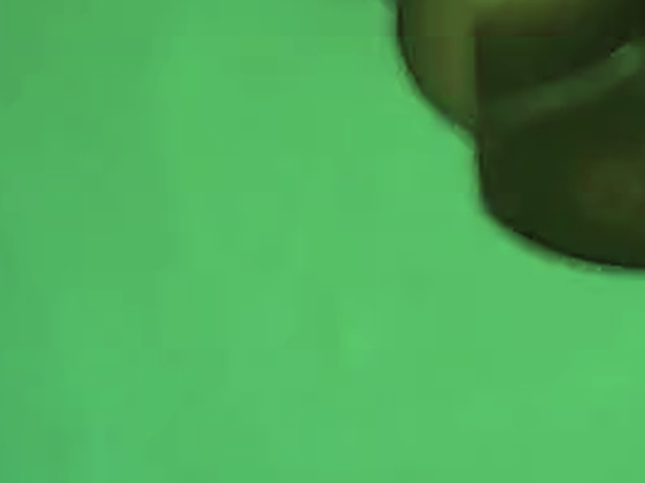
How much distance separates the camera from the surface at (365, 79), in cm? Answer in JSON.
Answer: {"estimate_cm": 26.0}
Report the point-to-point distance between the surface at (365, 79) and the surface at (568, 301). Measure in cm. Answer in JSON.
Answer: {"estimate_cm": 7.1}
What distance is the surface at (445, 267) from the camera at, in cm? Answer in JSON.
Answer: {"estimate_cm": 26.1}
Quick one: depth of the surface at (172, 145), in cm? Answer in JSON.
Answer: {"estimate_cm": 26.9}
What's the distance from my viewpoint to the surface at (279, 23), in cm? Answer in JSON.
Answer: {"estimate_cm": 26.2}
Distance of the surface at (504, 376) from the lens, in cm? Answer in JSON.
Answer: {"estimate_cm": 26.2}
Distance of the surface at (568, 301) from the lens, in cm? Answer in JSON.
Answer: {"estimate_cm": 25.8}
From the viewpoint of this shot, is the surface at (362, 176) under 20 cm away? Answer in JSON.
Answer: {"estimate": false}
